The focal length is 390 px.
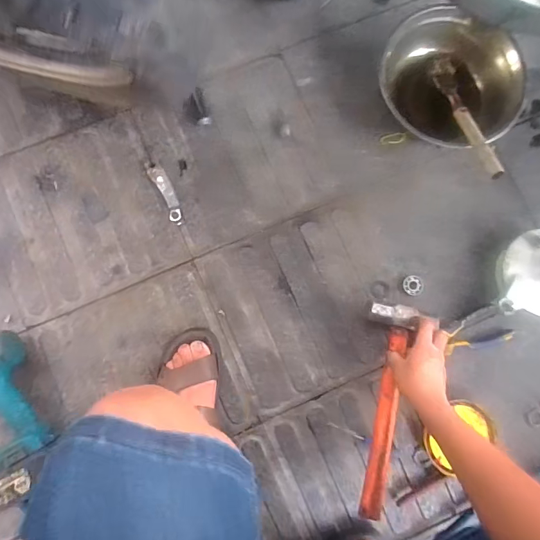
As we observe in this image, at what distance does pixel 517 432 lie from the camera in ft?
2.293

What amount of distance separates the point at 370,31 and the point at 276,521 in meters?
0.900

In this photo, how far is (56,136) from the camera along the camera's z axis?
2.234ft

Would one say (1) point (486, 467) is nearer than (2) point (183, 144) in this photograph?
Yes

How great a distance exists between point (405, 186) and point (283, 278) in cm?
28.0

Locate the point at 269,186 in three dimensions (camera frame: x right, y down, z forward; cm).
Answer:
(-0.1, -14.9, 68.7)

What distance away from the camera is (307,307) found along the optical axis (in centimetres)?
66.6

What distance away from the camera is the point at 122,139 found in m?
0.684

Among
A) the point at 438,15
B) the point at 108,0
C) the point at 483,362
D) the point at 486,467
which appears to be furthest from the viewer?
the point at 483,362

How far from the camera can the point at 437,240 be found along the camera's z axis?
2.288 ft

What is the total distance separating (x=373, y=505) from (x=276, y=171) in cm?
54.7

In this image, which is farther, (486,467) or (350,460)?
(350,460)

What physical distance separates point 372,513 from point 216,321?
0.368 m

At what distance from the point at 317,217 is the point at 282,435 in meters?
0.381

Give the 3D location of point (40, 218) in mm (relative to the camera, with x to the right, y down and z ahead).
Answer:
(-389, -88, 656)

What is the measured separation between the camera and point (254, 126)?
696 mm

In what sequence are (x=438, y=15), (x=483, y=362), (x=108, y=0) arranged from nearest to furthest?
1. (x=108, y=0)
2. (x=438, y=15)
3. (x=483, y=362)

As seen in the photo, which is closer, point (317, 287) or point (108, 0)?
point (108, 0)

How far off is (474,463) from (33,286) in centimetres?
69.4

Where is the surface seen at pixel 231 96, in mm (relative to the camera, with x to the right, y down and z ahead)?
(-71, -316, 704)

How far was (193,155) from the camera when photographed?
68.9 cm

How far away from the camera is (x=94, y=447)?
0.639 ft

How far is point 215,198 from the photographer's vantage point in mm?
681
